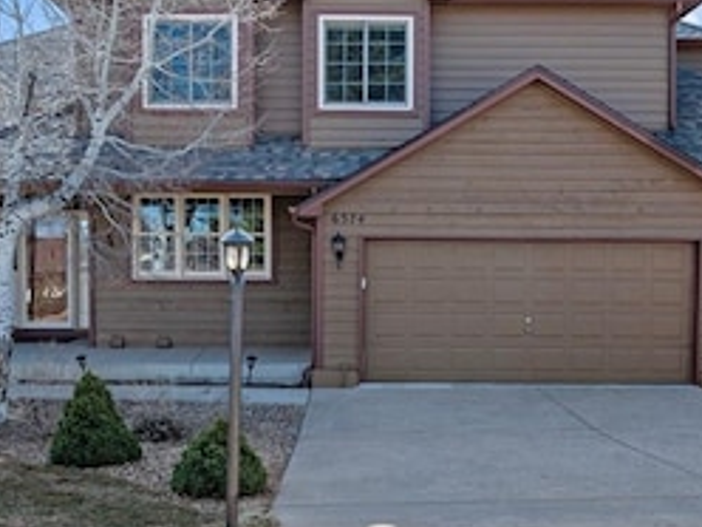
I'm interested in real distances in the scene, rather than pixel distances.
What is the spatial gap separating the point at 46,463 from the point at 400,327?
604 centimetres

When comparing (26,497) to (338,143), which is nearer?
(26,497)

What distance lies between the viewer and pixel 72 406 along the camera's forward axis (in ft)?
29.2

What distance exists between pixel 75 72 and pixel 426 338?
5.87 m

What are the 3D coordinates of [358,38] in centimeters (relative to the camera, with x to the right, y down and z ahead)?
(11, -352, 1532)

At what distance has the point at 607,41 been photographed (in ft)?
51.7

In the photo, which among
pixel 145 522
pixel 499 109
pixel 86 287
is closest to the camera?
pixel 145 522

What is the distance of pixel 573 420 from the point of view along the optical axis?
1095 centimetres

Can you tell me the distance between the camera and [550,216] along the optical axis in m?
13.6

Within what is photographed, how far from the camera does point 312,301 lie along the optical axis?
1443 cm

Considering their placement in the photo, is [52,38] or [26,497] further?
[52,38]

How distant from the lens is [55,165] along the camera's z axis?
12519 mm

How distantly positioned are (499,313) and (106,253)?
6287mm

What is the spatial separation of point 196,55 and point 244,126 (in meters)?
1.34

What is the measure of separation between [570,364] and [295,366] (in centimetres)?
389

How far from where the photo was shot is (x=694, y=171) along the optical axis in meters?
13.3

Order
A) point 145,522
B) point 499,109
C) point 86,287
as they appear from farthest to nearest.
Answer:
point 86,287, point 499,109, point 145,522

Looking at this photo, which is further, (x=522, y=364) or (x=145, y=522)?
(x=522, y=364)

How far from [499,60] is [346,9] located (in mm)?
2612

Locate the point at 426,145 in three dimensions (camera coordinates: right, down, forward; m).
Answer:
(1.04, -1.62, 13.48)

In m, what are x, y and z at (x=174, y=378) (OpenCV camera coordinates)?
(-2.39, 1.55, 13.17)

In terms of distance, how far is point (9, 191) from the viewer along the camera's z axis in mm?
10619

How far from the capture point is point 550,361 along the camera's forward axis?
45.1 feet
